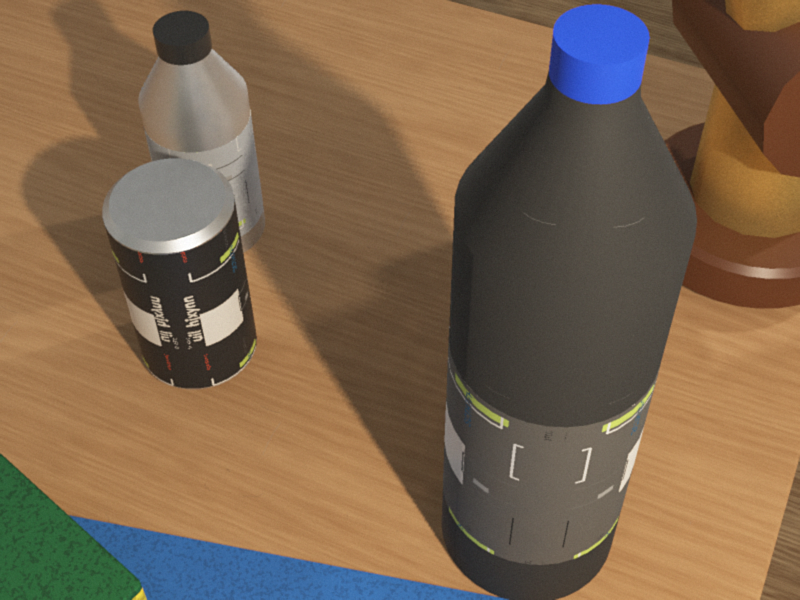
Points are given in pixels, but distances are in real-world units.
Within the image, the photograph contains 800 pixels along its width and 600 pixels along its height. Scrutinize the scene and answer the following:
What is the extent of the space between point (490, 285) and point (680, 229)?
6.9 cm

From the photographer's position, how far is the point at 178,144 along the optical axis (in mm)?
660

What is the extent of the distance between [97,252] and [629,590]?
0.377 m

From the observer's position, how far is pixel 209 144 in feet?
2.170

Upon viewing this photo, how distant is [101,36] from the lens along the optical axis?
0.874 m

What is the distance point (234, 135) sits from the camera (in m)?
0.669

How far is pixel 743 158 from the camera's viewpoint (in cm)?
66.0

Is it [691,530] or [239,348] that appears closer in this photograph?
[691,530]

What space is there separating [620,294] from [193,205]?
0.857ft

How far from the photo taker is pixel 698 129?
0.755m

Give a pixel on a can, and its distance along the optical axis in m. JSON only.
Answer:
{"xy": [182, 271], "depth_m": 0.591}

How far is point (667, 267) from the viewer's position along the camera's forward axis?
0.414 meters

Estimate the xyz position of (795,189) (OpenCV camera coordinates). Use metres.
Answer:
(0.220, -0.062, 0.666)

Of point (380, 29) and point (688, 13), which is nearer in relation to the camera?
point (688, 13)

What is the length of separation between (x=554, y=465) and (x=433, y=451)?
16.3 centimetres

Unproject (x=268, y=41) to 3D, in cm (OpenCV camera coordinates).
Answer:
(-9.6, -18.8, 86.9)

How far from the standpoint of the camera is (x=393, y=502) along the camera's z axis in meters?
0.625

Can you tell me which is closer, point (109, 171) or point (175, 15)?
point (175, 15)
